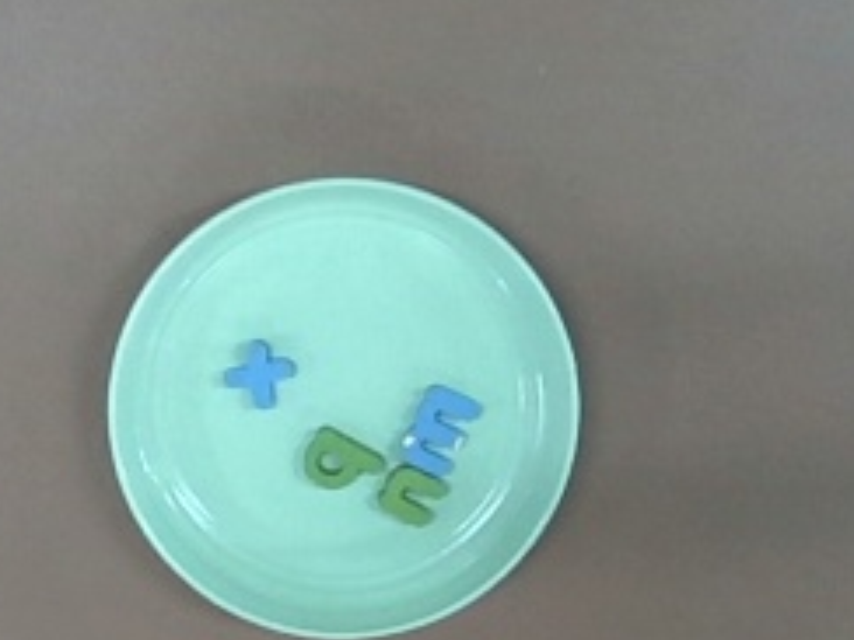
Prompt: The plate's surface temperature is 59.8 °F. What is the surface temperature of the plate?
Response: 59.8 °F

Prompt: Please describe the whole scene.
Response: A pale green plate sits on a plain brownish-grey surface. Four small letter-shaped pieces lie on it, two blue and two green. The rest of the surface is empty.

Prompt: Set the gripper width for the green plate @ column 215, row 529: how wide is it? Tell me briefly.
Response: The true width of the green plate @ column 215, row 529 is 20.0 centimeters.

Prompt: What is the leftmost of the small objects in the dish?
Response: It is a blue letter x.

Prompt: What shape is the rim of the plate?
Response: Round

